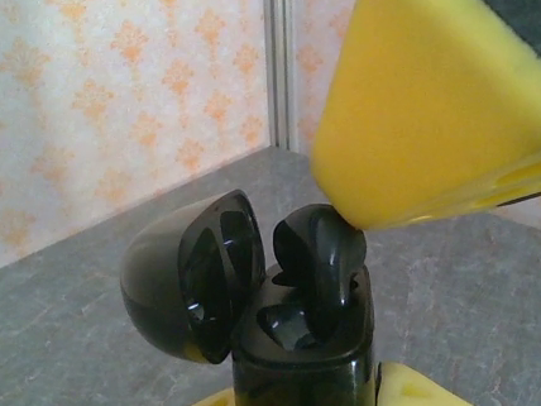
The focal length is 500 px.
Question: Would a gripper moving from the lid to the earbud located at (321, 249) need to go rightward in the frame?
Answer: yes

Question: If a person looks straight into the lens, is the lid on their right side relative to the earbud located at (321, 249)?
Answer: yes

